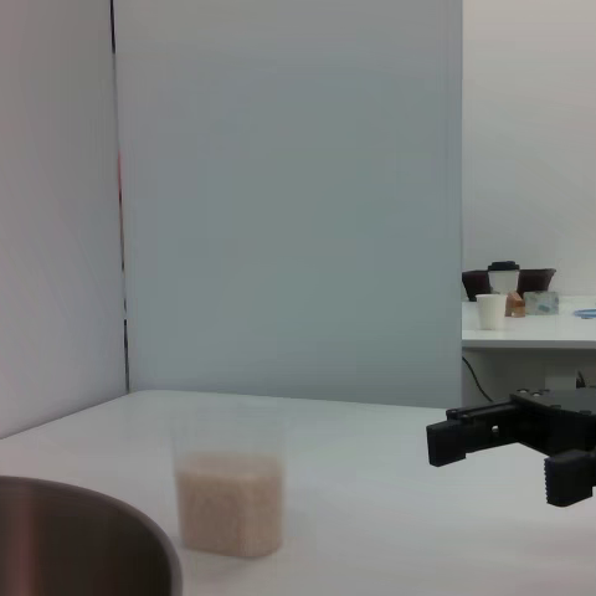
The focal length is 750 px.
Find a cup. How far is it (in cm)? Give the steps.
Pixel: (234, 478)
Edges: (175, 481), (283, 481)
Size in pixels = 283 - 175 = 108 px
Actual size ≈ 6.1 cm
Depth = focal length · actual size / size in pixels = 750 · 6.1 / 108 = 42.4 cm
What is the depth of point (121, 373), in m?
0.89
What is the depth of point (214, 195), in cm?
87.0
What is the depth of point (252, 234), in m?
0.86
